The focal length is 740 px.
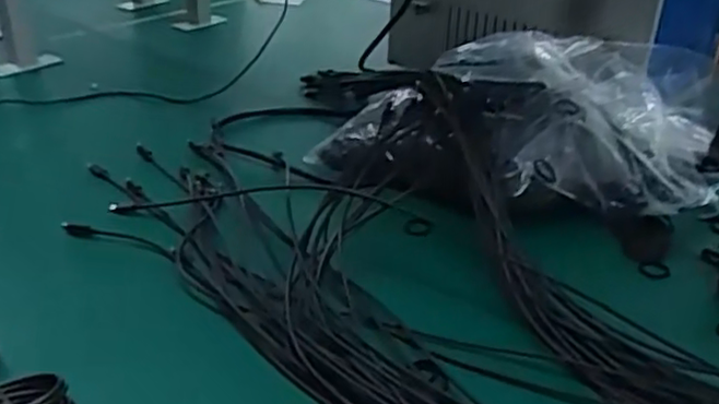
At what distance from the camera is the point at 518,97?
770mm

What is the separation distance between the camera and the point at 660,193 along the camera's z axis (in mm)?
777

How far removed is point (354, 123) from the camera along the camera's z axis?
81.0 cm

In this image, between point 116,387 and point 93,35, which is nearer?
point 116,387

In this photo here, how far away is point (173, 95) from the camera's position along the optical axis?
0.99 m

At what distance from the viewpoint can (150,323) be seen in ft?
2.11

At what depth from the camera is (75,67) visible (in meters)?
1.15

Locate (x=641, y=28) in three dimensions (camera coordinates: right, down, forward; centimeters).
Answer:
(32.5, -19.9, 84.0)

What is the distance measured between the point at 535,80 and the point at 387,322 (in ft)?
1.21

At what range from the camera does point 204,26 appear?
4.162 ft

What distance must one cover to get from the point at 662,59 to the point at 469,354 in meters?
0.46

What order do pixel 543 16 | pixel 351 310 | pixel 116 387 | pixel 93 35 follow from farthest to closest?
pixel 93 35, pixel 543 16, pixel 116 387, pixel 351 310

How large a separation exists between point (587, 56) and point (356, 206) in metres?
0.36

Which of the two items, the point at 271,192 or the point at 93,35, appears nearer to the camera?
the point at 271,192

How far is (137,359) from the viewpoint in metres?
0.64

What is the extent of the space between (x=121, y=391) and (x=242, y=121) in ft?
1.27

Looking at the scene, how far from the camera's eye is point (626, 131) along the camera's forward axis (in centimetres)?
74.2

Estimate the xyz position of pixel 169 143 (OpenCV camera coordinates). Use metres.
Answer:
(-0.215, -0.066, 0.842)

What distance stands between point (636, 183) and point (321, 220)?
34.0cm

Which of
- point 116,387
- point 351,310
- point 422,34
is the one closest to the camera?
point 351,310

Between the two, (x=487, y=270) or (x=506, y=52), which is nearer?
(x=487, y=270)

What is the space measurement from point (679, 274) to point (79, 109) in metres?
0.71

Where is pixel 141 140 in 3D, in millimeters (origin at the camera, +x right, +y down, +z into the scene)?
(-245, -69, 835)
